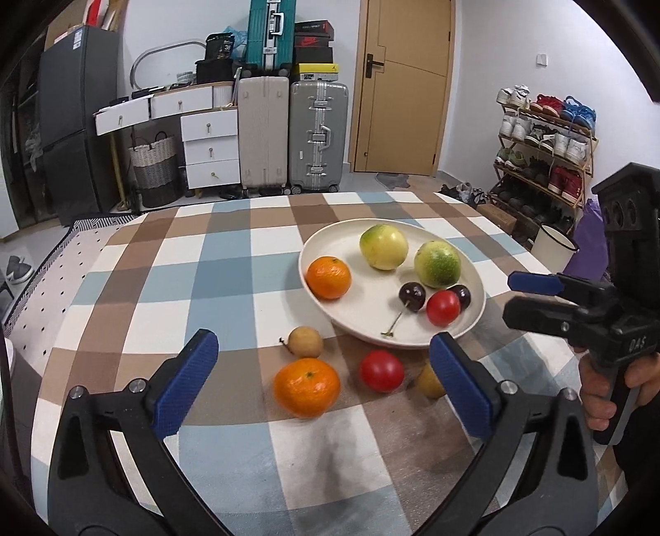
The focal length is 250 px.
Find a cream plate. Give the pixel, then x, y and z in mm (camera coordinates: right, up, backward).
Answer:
[362,297], at (44, -44, -277)

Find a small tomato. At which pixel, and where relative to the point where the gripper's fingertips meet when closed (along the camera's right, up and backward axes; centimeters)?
[442,308], offset (12.0, -1.5, -10.2)

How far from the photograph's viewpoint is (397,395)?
7.31 inches

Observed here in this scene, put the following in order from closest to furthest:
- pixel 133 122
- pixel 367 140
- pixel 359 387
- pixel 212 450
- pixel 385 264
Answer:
pixel 212 450 → pixel 359 387 → pixel 385 264 → pixel 133 122 → pixel 367 140

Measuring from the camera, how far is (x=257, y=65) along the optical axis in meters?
1.43

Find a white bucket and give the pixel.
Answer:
(552, 246)

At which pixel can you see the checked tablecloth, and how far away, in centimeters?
(232, 264), 31.5 centimeters

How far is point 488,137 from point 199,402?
8.676ft

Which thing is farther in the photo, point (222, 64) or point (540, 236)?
point (222, 64)

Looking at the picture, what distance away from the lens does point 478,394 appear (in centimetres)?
6.2

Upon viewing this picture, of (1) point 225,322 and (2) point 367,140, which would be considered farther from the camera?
(2) point 367,140

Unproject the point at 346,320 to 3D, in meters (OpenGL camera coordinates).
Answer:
(0.024, -0.061, -0.248)

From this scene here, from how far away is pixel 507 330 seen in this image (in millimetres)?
242

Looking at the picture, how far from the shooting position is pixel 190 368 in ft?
0.26

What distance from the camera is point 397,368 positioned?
179 millimetres

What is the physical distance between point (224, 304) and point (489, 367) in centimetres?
29.4

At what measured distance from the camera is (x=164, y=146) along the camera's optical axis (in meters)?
1.38

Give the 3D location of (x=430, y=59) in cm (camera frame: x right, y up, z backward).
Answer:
(109.4, 201.3, -180.7)

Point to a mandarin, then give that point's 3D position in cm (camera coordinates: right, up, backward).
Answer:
(328,277), at (0.5, -1.8, -25.0)

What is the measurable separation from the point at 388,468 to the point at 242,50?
2163 millimetres

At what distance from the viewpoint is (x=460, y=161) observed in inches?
89.59

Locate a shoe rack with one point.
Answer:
(544, 156)

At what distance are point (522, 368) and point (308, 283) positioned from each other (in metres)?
0.26
